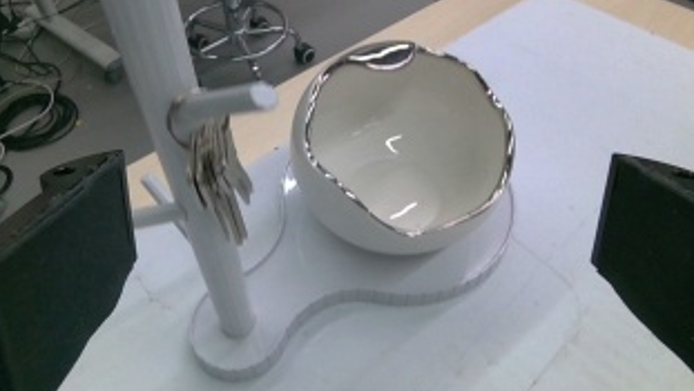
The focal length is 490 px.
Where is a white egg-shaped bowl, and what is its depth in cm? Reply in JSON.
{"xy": [402, 126], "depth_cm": 34.6}
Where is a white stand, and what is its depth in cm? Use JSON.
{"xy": [76, 39], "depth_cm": 152.5}
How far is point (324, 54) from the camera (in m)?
1.578
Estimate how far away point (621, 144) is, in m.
0.397
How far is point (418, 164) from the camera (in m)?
0.349
